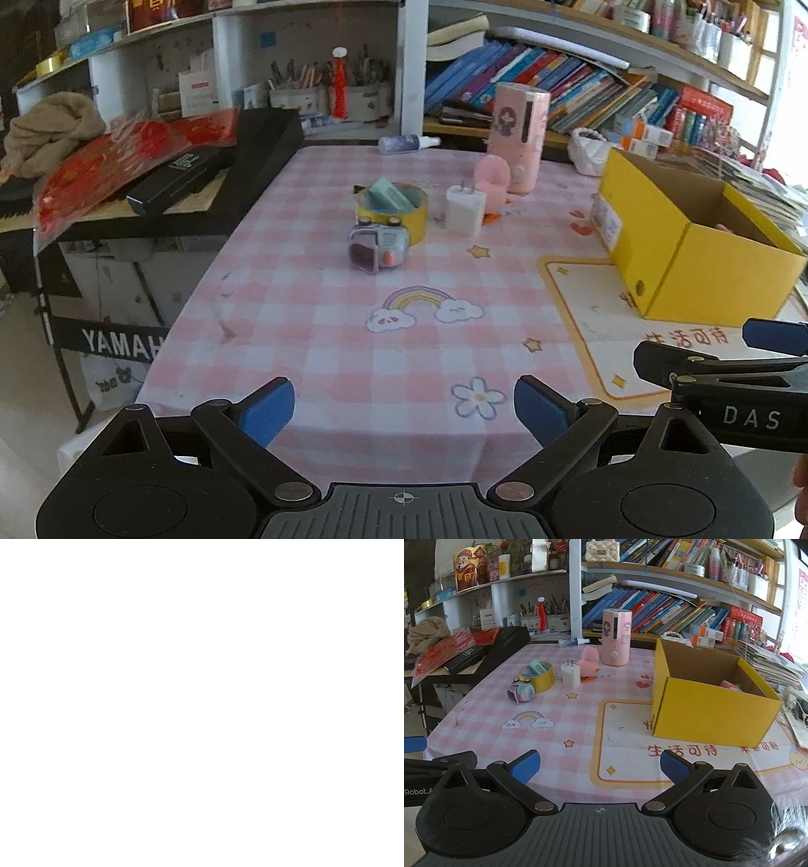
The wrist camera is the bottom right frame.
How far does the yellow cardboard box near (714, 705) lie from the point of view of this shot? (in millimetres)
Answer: 256 mm
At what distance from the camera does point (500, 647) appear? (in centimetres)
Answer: 59.8 cm
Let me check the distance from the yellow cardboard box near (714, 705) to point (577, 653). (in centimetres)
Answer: 49.2 cm
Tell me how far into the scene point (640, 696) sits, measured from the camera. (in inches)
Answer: 16.7 in
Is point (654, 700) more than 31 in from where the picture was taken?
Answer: No
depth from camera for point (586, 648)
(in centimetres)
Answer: 44.8 cm
